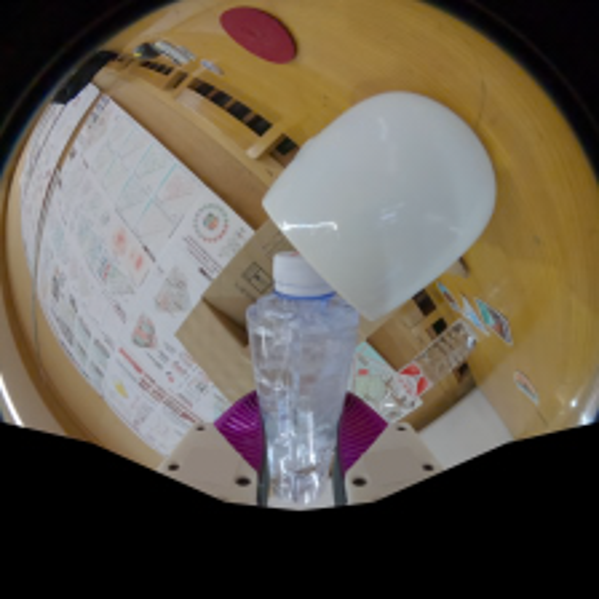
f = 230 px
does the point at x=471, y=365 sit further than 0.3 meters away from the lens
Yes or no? Yes
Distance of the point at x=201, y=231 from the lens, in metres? 0.486
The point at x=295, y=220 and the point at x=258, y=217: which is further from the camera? point at x=258, y=217
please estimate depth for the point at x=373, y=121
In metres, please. 0.071
